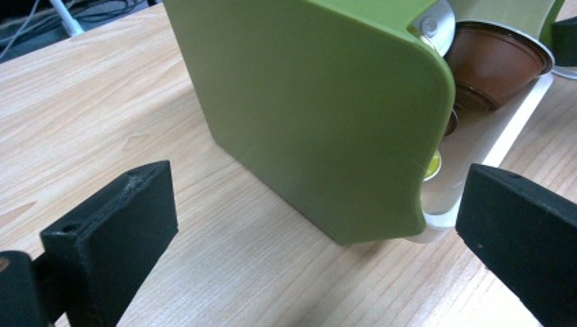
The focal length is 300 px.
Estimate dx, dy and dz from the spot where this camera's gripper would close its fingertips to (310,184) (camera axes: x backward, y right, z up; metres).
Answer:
(-0.036, 0.002, -0.003)

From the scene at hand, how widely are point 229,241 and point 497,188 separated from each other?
14.0 centimetres

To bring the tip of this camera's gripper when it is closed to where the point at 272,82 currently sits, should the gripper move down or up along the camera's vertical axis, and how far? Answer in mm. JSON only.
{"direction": "up", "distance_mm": 41}

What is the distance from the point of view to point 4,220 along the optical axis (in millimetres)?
189

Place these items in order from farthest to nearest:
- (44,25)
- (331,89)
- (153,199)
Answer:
(44,25)
(331,89)
(153,199)

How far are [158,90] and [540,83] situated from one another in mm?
266

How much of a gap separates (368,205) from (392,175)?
2.6 centimetres

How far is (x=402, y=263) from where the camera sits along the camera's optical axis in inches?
6.44

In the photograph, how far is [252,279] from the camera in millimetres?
162

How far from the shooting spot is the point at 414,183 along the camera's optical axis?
94 mm

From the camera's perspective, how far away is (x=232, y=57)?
133mm

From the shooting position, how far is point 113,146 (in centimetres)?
22.1

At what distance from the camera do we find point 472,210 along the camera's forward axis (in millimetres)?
80

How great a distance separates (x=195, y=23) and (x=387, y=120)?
4.05 inches

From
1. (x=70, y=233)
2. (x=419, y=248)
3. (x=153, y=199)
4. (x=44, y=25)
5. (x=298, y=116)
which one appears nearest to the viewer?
(x=70, y=233)

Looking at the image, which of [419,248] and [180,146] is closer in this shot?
[419,248]

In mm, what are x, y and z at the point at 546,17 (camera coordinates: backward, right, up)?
(-143, 125, 71)

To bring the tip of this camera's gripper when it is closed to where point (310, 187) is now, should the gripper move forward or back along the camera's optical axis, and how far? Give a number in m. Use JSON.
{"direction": "forward", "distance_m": 0.038}

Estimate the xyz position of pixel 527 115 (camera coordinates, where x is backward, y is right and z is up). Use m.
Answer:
(-0.142, 0.116, 0.024)

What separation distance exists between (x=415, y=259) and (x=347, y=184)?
75 mm

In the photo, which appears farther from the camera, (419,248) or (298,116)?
(419,248)

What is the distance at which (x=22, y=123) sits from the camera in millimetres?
240

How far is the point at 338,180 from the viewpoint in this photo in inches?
5.08

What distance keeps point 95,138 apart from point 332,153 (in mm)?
199

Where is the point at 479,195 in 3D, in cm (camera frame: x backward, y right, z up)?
(-7.8, 5.1, -0.8)

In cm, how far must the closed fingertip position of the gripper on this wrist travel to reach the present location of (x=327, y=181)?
2.4

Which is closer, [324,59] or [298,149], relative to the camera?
[324,59]
